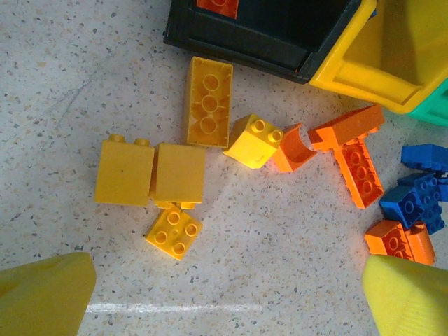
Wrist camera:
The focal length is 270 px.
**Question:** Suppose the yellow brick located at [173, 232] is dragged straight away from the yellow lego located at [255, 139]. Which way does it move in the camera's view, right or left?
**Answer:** Left

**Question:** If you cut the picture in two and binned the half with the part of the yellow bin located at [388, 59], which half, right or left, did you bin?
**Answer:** Right

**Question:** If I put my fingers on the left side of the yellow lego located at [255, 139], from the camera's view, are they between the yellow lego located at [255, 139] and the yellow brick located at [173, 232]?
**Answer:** Yes

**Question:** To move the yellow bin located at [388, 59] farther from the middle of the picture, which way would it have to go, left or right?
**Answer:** Right

